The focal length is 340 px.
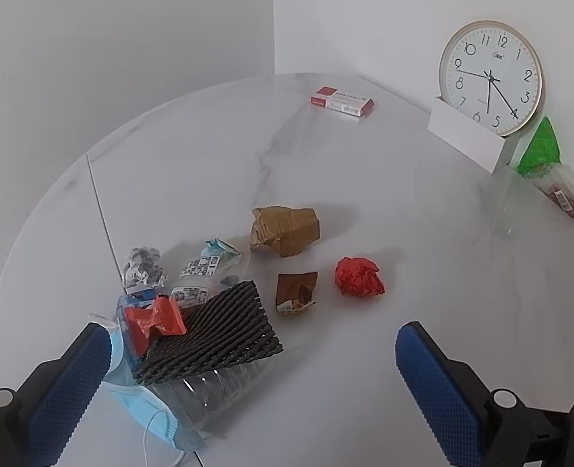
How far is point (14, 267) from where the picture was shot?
1.421 ft

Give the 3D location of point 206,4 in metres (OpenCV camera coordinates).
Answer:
(-0.266, -0.816, 1.008)

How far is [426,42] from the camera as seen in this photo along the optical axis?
733mm

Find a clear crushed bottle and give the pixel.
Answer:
(220, 392)

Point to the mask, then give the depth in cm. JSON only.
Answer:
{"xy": [142, 412], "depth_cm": 28.3}

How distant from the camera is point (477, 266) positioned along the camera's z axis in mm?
474

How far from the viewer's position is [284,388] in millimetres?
349

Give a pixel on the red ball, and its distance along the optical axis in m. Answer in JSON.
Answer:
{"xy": [360, 276], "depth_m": 0.411}

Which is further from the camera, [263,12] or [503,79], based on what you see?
[263,12]

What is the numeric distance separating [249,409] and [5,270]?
0.452 metres

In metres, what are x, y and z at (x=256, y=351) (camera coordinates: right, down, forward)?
(-0.024, 0.100, 0.280)

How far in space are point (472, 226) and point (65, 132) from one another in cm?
123.1

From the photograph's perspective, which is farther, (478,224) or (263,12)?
(263,12)

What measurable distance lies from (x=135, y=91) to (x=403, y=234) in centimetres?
103.4

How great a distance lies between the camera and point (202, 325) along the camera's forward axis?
1.049ft

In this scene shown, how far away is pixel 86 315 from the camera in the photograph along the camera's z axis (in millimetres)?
391

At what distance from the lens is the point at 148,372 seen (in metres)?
0.276

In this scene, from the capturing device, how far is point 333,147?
67.9 cm

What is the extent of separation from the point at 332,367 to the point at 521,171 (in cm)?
63.5

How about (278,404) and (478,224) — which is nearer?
(278,404)
